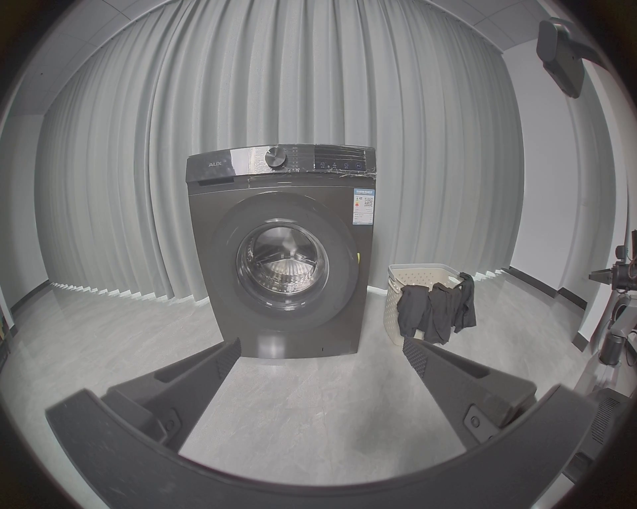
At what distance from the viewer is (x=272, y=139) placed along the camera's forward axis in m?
0.868

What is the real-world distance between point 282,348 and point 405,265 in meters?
0.744

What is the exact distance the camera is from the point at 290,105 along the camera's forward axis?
0.805m

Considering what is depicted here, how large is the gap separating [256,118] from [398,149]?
886 mm

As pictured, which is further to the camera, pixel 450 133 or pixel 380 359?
pixel 450 133

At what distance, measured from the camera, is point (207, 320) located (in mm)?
933

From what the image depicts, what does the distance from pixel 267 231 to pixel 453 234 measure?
4.637ft

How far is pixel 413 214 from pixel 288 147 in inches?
39.69

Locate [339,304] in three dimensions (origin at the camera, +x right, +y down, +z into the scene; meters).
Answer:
(0.071, 0.171, 0.567)

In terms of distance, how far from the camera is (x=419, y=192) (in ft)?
3.423

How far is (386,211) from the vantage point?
1.104 metres

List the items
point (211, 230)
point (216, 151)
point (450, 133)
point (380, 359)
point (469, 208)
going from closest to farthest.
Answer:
1. point (216, 151)
2. point (211, 230)
3. point (380, 359)
4. point (450, 133)
5. point (469, 208)

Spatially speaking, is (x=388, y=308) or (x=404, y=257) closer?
(x=388, y=308)

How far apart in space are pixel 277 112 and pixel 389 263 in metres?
1.243

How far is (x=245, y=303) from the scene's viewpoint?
563mm

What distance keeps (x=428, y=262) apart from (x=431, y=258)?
1.41 inches

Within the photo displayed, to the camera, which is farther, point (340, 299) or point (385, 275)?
point (385, 275)

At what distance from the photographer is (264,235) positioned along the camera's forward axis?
565mm

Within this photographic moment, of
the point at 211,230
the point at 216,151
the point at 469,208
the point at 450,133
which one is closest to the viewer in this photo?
the point at 216,151

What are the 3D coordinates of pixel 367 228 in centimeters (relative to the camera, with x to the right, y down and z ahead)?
(15.6, -8.3, 53.6)

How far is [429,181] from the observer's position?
1083 mm

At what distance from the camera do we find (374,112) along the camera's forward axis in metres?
0.887

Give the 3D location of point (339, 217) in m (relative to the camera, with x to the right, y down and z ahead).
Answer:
(0.064, -0.112, 0.519)
